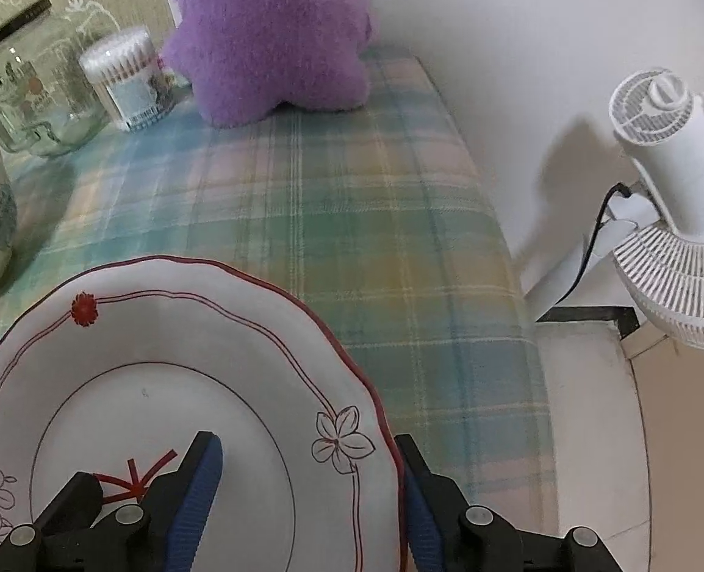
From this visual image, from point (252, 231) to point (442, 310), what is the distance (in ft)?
0.34

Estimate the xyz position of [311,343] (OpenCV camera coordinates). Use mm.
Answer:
(-12, 17, 108)

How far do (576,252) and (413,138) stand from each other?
11.06 inches

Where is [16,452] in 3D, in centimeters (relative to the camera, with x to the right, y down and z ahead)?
(-13.4, 6.2, 9.4)

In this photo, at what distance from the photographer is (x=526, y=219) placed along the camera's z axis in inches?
22.68

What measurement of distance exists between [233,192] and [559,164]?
0.47 m

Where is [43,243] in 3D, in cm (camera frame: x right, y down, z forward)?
(-20.4, -3.9, 19.0)

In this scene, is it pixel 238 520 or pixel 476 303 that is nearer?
pixel 238 520

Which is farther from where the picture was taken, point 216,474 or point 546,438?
point 546,438

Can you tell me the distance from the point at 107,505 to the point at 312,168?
199 millimetres

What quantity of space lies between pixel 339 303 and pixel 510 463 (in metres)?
0.10

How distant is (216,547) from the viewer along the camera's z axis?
0.10 m

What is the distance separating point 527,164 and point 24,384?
0.57 m

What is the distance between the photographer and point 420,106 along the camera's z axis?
0.822 feet

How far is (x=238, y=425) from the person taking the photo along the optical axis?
0.386 feet

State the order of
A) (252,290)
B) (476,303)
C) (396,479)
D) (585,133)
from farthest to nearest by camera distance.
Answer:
(585,133) > (476,303) > (252,290) > (396,479)

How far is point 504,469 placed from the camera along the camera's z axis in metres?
0.13

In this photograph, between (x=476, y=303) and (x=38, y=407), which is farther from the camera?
(x=476, y=303)

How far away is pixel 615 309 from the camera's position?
92.0 centimetres

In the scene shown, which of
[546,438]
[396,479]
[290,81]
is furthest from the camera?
[290,81]

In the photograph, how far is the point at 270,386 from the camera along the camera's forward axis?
0.11m

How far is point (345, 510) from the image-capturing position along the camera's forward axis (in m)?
0.09

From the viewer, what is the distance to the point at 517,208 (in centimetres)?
55.3
